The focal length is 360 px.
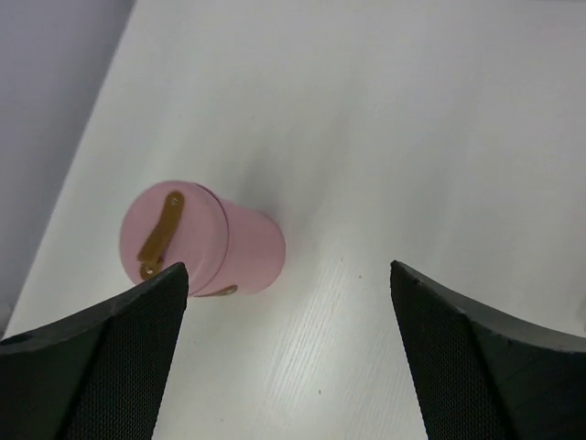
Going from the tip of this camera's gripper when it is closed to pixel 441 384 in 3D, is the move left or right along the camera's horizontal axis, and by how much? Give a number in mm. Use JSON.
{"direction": "right", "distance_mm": 44}

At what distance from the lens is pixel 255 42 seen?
526 millimetres

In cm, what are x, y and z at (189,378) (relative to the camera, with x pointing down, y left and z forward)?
(20.6, 13.3, 46.8)

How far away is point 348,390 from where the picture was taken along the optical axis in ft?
1.292

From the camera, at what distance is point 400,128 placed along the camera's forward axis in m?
0.424

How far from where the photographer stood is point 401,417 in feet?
1.212

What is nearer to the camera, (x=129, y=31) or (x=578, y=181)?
(x=578, y=181)

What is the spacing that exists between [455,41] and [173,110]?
1.335 feet

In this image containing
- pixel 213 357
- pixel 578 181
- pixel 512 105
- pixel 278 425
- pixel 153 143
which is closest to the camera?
pixel 578 181

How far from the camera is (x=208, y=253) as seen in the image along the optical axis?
306 millimetres

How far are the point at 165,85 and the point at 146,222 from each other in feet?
1.121

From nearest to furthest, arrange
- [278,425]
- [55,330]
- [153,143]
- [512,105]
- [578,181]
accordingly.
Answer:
[55,330]
[578,181]
[512,105]
[278,425]
[153,143]

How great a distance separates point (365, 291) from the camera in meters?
0.405

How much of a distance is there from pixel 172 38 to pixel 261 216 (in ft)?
1.242

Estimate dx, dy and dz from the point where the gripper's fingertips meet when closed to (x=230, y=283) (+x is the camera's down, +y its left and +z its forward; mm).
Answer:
(40, 57, 198)

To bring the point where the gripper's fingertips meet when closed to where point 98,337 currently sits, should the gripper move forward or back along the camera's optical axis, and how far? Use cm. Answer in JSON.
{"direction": "back", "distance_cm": 6.8}

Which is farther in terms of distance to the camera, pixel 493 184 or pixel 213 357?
pixel 213 357

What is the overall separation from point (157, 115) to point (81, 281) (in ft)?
0.962

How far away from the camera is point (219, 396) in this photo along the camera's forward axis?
44.9cm

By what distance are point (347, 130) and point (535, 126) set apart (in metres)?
0.201

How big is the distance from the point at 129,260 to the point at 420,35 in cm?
42.0

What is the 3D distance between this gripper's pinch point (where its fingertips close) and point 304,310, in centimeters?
29.2

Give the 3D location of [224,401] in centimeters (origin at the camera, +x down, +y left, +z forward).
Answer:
(22.5, 8.3, 44.5)

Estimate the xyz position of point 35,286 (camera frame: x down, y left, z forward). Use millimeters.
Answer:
(112, 440, 608)

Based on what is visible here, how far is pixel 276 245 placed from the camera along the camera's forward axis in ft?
1.382

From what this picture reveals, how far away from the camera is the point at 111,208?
57.3 centimetres

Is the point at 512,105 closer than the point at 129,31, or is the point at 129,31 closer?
the point at 512,105
